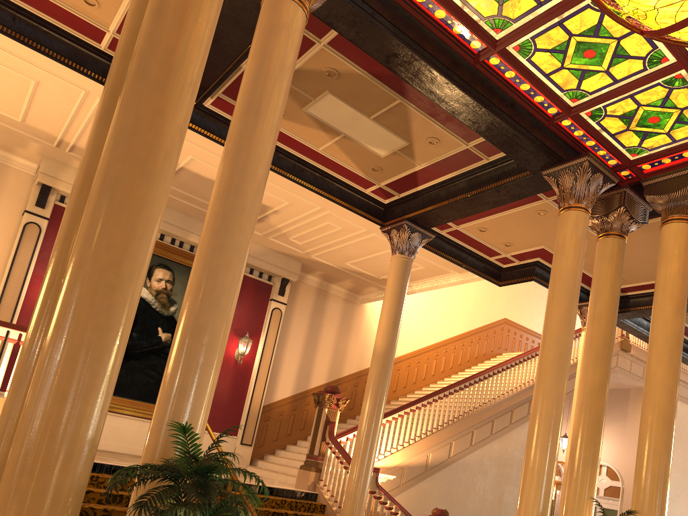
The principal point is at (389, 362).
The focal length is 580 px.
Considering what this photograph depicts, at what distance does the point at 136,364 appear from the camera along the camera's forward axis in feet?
37.1

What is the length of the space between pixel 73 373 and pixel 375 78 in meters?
5.10

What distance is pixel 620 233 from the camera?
23.7 feet

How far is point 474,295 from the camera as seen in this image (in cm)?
1771

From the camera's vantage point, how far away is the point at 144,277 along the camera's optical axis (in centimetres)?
295

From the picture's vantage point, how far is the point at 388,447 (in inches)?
418

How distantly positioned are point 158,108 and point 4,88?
7.28 metres

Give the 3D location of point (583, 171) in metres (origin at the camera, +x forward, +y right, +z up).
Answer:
(6.67, 2.18, 2.17)

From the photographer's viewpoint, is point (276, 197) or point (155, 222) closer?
point (155, 222)

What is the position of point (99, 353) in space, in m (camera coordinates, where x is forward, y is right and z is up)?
(2.73, -1.36, 0.04)

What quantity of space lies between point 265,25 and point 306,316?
9844 mm

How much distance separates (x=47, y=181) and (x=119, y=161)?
352 inches

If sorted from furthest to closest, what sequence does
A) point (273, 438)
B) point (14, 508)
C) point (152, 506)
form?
point (273, 438), point (152, 506), point (14, 508)

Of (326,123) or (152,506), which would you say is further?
(326,123)

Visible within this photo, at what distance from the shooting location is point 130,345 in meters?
11.3

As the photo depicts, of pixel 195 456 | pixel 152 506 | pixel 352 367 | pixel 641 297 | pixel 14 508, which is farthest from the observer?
pixel 352 367

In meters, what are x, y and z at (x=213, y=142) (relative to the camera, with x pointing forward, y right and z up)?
(8.68, -2.67, 3.26)

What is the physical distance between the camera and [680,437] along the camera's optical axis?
699 inches

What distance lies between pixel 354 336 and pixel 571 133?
29.1 ft

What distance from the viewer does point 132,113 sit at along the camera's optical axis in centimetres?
290

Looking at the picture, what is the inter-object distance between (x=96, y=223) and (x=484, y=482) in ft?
34.7

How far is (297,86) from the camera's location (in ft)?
22.4

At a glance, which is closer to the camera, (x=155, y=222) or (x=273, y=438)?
(x=155, y=222)
